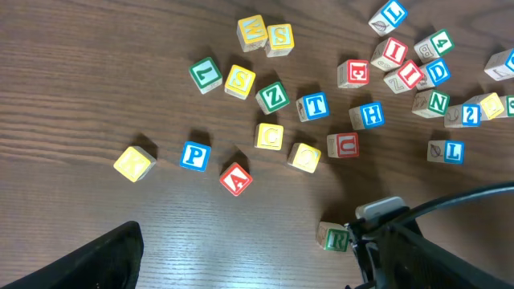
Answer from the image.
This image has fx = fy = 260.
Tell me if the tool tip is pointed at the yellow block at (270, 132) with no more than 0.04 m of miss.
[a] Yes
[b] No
[b] No

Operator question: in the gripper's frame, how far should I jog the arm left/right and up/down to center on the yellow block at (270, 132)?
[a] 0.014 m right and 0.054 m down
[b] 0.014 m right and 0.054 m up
[a] 0.014 m right and 0.054 m down

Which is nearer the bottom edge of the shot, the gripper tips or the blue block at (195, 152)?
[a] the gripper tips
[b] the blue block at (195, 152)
[a] the gripper tips

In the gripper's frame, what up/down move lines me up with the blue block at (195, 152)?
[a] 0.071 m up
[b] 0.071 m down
[b] 0.071 m down

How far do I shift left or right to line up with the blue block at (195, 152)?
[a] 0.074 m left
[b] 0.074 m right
[a] 0.074 m left

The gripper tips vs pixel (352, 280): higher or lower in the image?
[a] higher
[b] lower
[a] higher

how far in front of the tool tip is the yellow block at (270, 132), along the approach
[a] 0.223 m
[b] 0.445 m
[a] 0.223 m

